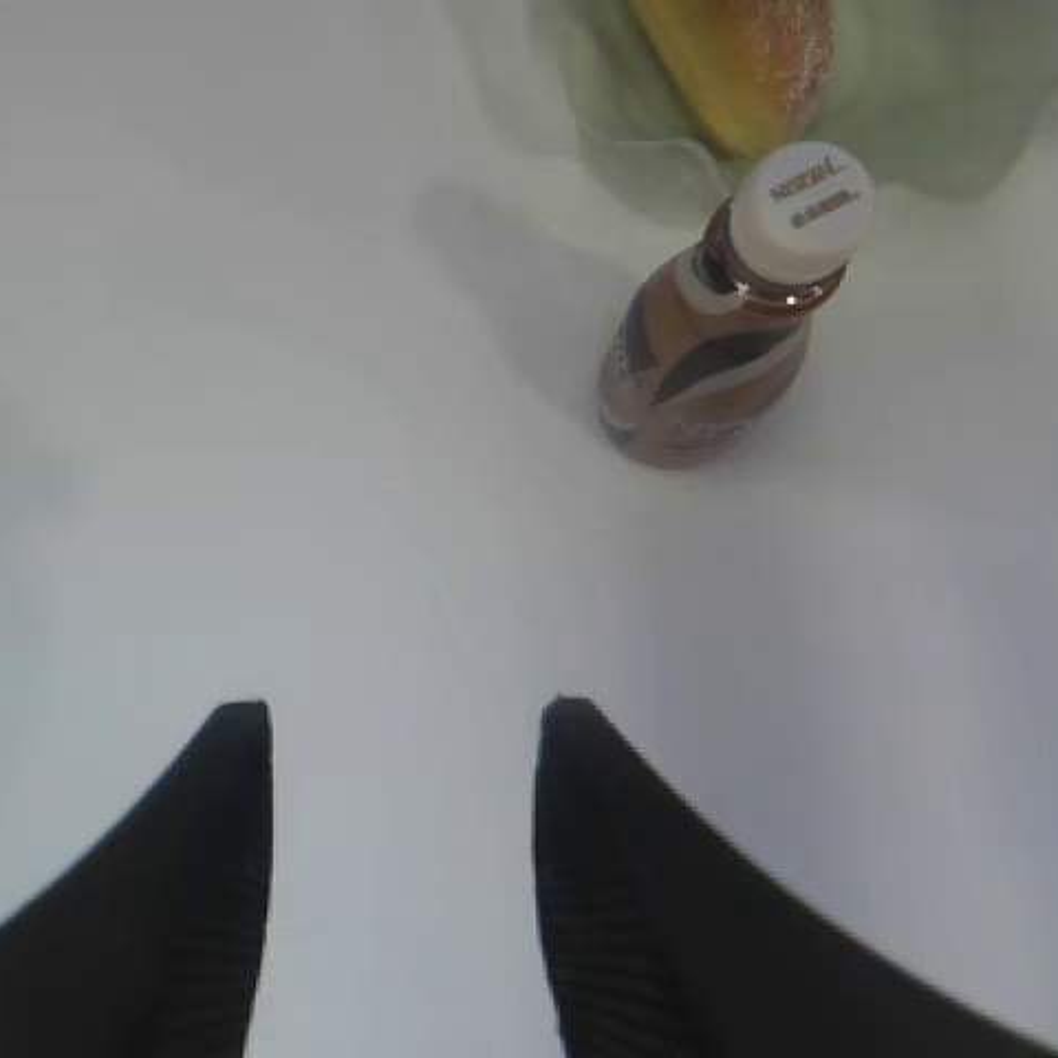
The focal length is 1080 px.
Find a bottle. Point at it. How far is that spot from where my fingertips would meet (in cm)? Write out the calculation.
Where the fingertips would meet: at (402, 779), depth ≈ 12.0 cm
Bottle: at (706, 353), depth ≈ 32.0 cm
Ahead = object depth - fingertip depth = 32.0 - 12.0 = 20.0 cm
Right of the fingertips ≈ 9.3 cm
Down from the fingertips ≈ -7.3 cm
Total distance = √(ahead² + right² + down²) = √(20.0² + 9.3² + (-7.3)²) = 23.2 cm
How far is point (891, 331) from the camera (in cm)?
43.2
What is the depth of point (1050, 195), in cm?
44.3
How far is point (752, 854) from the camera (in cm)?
38.9
